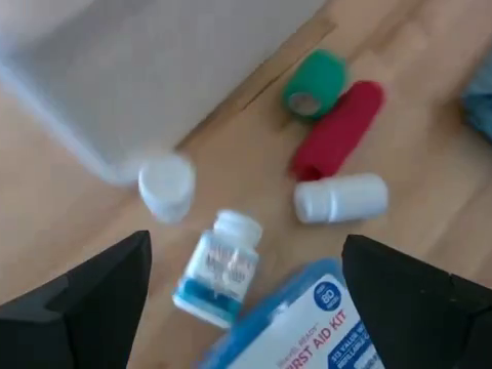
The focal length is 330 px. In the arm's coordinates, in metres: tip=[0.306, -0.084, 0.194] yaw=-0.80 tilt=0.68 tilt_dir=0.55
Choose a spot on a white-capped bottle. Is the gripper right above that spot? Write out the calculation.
White-capped bottle: pixel (165, 187)
Spot straight below the gripper: (196, 273)
Error right in the picture ≈ -0.027 m
Error up in the picture ≈ 0.057 m
Picture right, in the arm's axes = (cos(yaw), sin(yaw)) = (cos(-0.80), sin(-0.80)) = (0.697, -0.717)
Picture up, in the arm's axes = (-sin(yaw), cos(yaw)) = (0.717, 0.697)
Move = error right × picture right + error up × picture up = -0.027 × (0.697, -0.717) + 0.057 × (0.717, 0.697) = (0.022, 0.059) m
Target = tip + move = (0.306, -0.084) + (0.022, 0.059) = (0.328, -0.025) m
Length of the move = √(0.022² + 0.059²) = 0.063 m
Lined up (within 0.02 m)? 0.063 ≥ 0.02, so no
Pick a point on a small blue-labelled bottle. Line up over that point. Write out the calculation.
Small blue-labelled bottle: pixel (219, 269)
Spot straight below the gripper: (196, 273)
Error right in the picture ≈ 0.017 m
Error up in the picture ≈ 0.003 m
Picture right, in the arm's axes = (cos(yaw), sin(yaw)) = (cos(-0.80), sin(-0.80)) = (0.697, -0.717)
Picture up, in the arm's axes = (-sin(yaw), cos(yaw)) = (0.717, 0.697)
Move = error right × picture right + error up × picture up = 0.017 × (0.697, -0.717) + 0.003 × (0.717, 0.697) = (0.014, -0.010) m
Target = tip + move = (0.306, -0.084) + (0.014, -0.010) = (0.320, -0.094) m
Length of the move = √(0.014² + (-0.010)²) = 0.017 m
Lined up before the move (within 0.02 m)? 0.017 < 0.02, so yes
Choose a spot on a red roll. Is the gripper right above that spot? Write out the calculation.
Red roll: pixel (337, 127)
Spot straight below the gripper: (196, 273)
Error right in the picture ≈ 0.127 m
Error up in the picture ≈ 0.131 m
Picture right, in the arm's axes = (cos(yaw), sin(yaw)) = (cos(-0.80), sin(-0.80)) = (0.697, -0.717)
Picture up, in the arm's axes = (-sin(yaw), cos(yaw)) = (0.717, 0.697)
Move = error right × picture right + error up × picture up = 0.127 × (0.697, -0.717) + 0.131 × (0.717, 0.697) = (0.182, 0.000) m
Target = tip + move = (0.306, -0.084) + (0.182, 0.000) = (0.488, -0.084) m
Length of the move = √(0.182² + 0.000²) = 0.182 m
Lined up (within 0.02 m)? 0.182 ≥ 0.02, so no
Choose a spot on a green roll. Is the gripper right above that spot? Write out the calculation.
Green roll: pixel (316, 84)
Spot straight below the gripper: (196, 273)
Error right in the picture ≈ 0.104 m
Error up in the picture ≈ 0.166 m
Picture right, in the arm's axes = (cos(yaw), sin(yaw)) = (cos(-0.80), sin(-0.80)) = (0.697, -0.717)
Picture up, in the arm's axes = (-sin(yaw), cos(yaw)) = (0.717, 0.697)
Move = error right × picture right + error up × picture up = 0.104 × (0.697, -0.717) + 0.166 × (0.717, 0.697) = (0.192, 0.041) m
Target = tip + move = (0.306, -0.084) + (0.192, 0.041) = (0.498, -0.043) m
Length of the move = √(0.192² + 0.041²) = 0.196 m
Lined up (within 0.02 m)? 0.196 ≥ 0.02, so no
